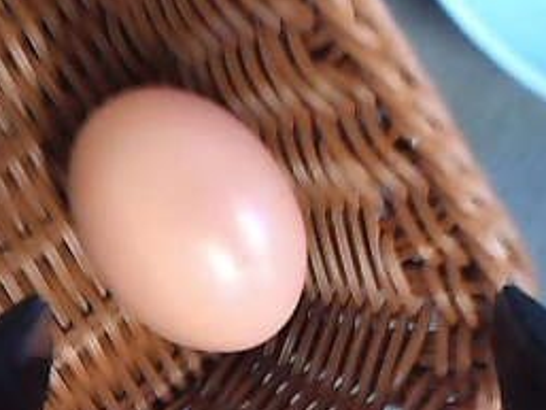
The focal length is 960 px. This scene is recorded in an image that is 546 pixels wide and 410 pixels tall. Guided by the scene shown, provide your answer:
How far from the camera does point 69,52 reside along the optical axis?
22.2 centimetres

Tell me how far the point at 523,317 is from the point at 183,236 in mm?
91

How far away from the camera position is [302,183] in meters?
0.219

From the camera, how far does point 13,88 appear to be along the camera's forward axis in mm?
218

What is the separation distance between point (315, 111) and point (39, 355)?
0.100m

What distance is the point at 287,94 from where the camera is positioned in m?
0.206

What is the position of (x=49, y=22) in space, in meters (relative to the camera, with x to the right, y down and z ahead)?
(-0.051, -0.042, 0.219)

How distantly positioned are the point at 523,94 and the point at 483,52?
18mm

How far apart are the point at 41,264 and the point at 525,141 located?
140mm

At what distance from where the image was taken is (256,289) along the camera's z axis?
199 millimetres

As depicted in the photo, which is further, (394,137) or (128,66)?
(128,66)

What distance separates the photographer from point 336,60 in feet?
0.640

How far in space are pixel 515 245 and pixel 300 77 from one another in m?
0.057

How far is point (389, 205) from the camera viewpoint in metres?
0.211

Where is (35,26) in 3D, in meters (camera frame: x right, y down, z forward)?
(-0.054, -0.041, 0.218)

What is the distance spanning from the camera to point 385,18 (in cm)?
19.2

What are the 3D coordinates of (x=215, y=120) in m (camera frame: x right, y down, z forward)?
(-0.012, -0.018, 0.203)

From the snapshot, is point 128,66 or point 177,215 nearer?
point 177,215

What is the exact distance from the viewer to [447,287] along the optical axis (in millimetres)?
208

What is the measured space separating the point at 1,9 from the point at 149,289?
0.074 meters
